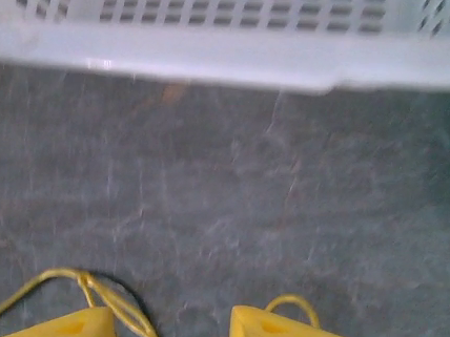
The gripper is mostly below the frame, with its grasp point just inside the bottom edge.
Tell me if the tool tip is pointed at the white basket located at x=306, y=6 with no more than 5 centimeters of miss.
no

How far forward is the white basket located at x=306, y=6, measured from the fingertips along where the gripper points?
17.2 centimeters

